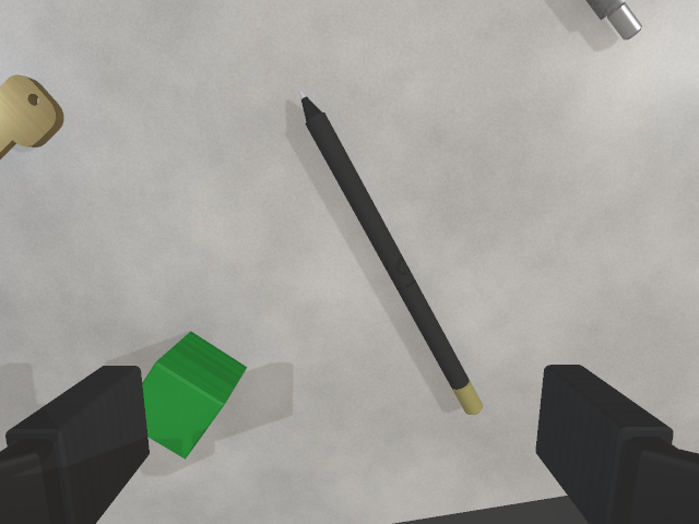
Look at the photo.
Side of the cube @ x=188, y=392 with respect to the end effector: left or right?
=> left
Which side of the fingers is pixel x=469, y=468 on, and how far over? Give it in meters.
=> right by 0.055 metres
How far to go forward till I'm level with the key @ x=26, y=114? Give it in meters.
=> 0.058 metres
does the gripper need to shift right to line up with the key @ x=26, y=114
=> nope
For this frame, decide whether the end effector is aligned with pixel x=250, y=349 to within 0.02 metres.
=> nope
